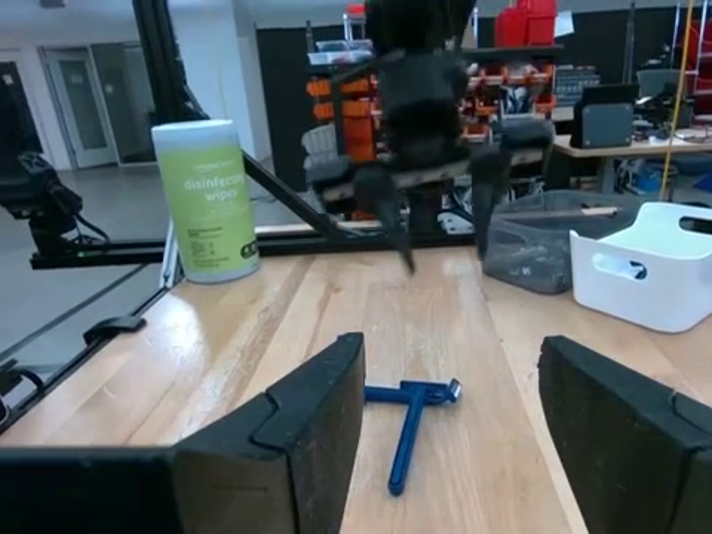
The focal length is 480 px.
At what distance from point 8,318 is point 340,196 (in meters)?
2.974

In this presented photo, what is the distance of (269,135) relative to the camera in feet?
14.201

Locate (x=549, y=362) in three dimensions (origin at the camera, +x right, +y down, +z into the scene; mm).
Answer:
(39, 19, 93)

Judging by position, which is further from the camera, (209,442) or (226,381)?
(226,381)

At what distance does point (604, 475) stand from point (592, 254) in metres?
0.459

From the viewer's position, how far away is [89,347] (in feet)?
1.761

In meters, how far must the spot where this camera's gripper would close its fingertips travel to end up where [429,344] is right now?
0.373

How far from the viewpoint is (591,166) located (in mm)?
2683

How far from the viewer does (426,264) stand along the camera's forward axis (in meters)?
0.683

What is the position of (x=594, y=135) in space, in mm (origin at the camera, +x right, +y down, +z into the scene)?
(1132, -625, 2185)

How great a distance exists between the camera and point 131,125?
5395mm

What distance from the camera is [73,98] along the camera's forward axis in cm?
515.7

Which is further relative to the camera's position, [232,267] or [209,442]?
[232,267]

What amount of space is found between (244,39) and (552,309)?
177.69 inches

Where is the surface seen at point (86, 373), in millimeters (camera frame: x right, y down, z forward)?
(-259, 103, 489)

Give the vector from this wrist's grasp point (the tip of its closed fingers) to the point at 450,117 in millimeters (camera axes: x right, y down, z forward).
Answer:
(48, -128, 239)

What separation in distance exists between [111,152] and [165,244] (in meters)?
5.298

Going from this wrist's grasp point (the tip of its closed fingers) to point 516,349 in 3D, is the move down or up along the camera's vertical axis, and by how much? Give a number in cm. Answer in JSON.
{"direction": "down", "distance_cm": 6.0}

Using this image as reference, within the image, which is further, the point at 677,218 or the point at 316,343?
the point at 677,218

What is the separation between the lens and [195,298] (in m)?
0.645

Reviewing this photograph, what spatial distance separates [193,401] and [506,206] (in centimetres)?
46.9

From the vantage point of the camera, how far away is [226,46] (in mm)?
4382

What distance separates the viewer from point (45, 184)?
713mm

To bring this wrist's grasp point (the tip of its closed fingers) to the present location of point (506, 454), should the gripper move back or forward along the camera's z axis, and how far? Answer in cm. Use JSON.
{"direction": "forward", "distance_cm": 21.5}

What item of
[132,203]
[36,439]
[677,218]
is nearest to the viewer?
[36,439]

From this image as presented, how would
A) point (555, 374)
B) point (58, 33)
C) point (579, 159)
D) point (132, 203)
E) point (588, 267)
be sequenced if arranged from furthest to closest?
point (58, 33) → point (132, 203) → point (579, 159) → point (588, 267) → point (555, 374)

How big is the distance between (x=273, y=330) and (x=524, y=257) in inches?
12.02
